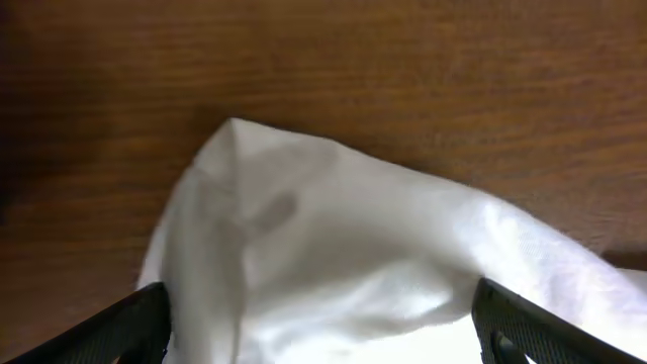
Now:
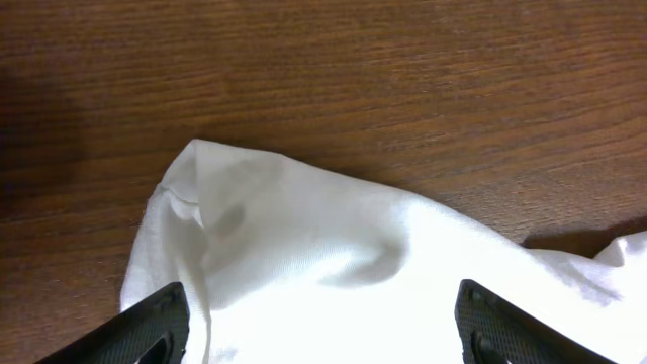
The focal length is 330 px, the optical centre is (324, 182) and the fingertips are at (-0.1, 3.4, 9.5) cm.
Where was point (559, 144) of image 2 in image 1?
[639, 148]
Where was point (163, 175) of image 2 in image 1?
[193, 157]
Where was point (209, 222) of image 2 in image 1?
[248, 211]
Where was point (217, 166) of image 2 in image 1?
[260, 150]
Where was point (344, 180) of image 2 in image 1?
[407, 173]
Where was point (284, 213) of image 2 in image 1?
[337, 205]
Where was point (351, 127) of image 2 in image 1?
[407, 117]
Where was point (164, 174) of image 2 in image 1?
[195, 156]
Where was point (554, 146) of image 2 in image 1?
[634, 150]
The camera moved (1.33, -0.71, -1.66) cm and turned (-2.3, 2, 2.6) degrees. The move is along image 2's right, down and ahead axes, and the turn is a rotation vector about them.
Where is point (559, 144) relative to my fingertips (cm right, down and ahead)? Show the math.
In image 1: (639, 148)
Lens distortion: small
Without the rotation = (639, 148) rotated by (2.3, -2, -2.6) degrees = (617, 122)
Parallax in x = 617 − 559 = 58 px
Pixels from centre = 617 − 324 = 293 px
Depth = (focal length × move right − pixels from centre × move ahead) / parallax = (330 × 1.33 − 293 × (-1.66)) / 58 = (438.9 − (-486.38)) / 58 = 925.28 / 58 = 16.0 cm
Right of the camera ≈ 11.6 cm
Down from the camera ≈ -1.9 cm
Offset = (right, down, depth) − fingertips = (11.6, -1.9, 16.0) − (-0.1, 3.4, 9.5) = (11.7, -5.3, 6.5) cm
Between the fingers? no
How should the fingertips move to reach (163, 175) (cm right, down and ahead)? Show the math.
In image 1: (193, 157)
Lens distortion: small
Without the rotation = (193, 157) rotated by (2.3, -2, -2.6) degrees = (178, 150)
Parallax in y = 150 − 175 = -25 px
Pixels from centre = 150 − 182 = -32 px
Depth = (focal length × move down − pixels from centre × move ahead) / parallax = (330 × (-0.71) − (-32) × (-1.66)) / (-25) = (-234.3 − 53.12) / (-25) = -287.42 / (-25) = 11.5 cm
Right of the camera = (x − centre x) × depth / focal length = (163 − 324) × 11.5 / 330 = -5.6 cm
Down from the camera = (y − centre y) × depth / focal length = (175 − 182) × 11.5 / 330 = -0.2 cm
Offset = (right, down, depth) − fingertips = (-5.6, -0.2, 11.5) − (-0.1, 3.4, 9.5) = (-5.5, -3.6, 2.0) cm
Between the fingers? no
